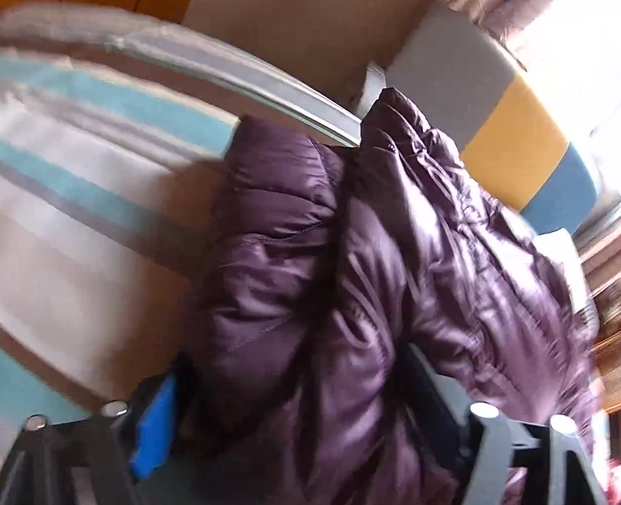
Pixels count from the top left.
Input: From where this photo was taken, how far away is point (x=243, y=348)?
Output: I'd say 97 millimeters.
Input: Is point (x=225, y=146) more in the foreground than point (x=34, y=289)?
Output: no
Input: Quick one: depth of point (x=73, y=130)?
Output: Roughly 150 millimeters.
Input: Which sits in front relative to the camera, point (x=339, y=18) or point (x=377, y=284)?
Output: It looks like point (x=377, y=284) is nearer.
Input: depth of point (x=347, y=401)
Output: It's about 92 millimeters away.
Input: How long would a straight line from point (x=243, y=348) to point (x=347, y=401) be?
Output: 39 millimeters
